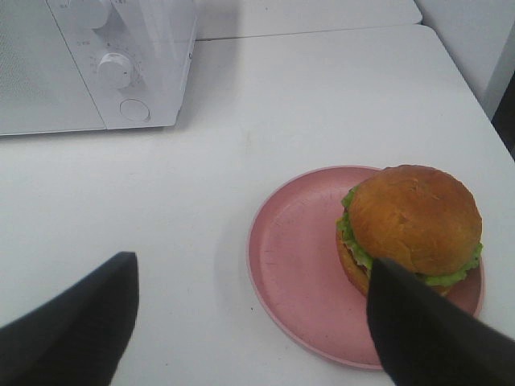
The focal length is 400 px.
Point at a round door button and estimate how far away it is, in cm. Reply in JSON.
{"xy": [134, 110], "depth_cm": 50.9}
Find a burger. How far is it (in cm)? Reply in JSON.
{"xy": [412, 215], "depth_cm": 30.0}
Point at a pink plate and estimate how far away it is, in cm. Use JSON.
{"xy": [304, 291], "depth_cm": 37.4}
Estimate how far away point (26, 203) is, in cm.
48.2
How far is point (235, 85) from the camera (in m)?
0.605
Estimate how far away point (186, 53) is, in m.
0.610
